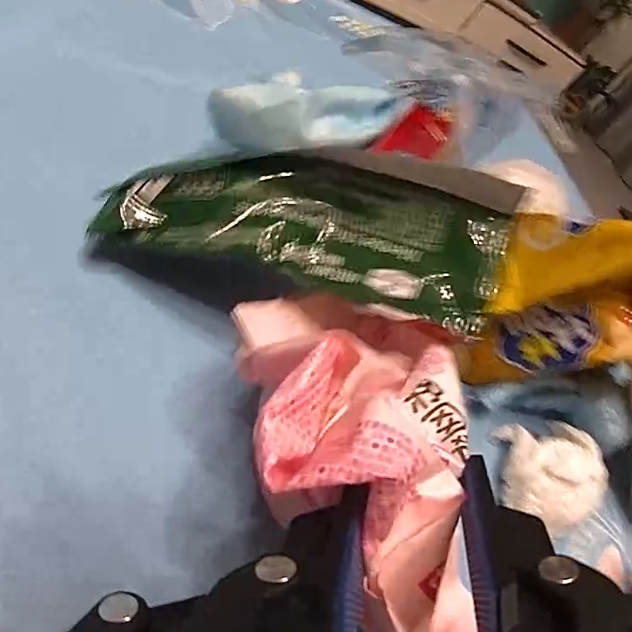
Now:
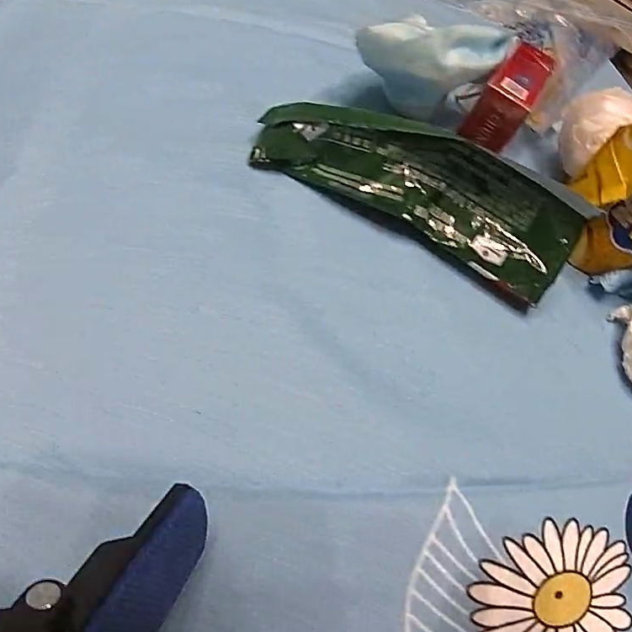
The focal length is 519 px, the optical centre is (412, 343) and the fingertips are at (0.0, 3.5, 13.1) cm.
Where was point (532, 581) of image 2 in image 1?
out of view
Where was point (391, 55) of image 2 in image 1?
[246, 126]
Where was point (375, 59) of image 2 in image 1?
[228, 129]
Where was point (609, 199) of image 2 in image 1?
[499, 307]
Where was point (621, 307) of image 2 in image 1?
[505, 426]
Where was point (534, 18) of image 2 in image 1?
[432, 77]
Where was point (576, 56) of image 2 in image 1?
[476, 124]
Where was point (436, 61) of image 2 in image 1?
[297, 133]
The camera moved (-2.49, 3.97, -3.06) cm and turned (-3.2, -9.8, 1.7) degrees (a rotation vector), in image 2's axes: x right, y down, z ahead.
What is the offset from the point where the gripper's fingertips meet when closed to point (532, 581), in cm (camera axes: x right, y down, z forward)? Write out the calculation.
In image 1: out of view, so can't triangulate
Estimated depth ≈ 15.4 cm
Right of the camera ≈ 3.9 cm
Down from the camera ≈ 7.8 cm
Offset = (right, down, depth) - fingertips = (3.9, 7.8, 15.4) - (0.0, 3.5, 13.1) = (3.9, 4.3, 2.3) cm
Between the fingers? no
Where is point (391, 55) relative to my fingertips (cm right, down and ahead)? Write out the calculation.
In image 1: (246, 126)
Lens distortion: too large to triangulate
Estimated depth ≈ 20.5 cm
Right of the camera ≈ -0.9 cm
Down from the camera ≈ -12.8 cm
Offset = (right, down, depth) - fingertips = (-0.9, -12.8, 20.5) - (0.0, 3.5, 13.1) = (-0.9, -16.3, 7.4) cm
Between the fingers? no
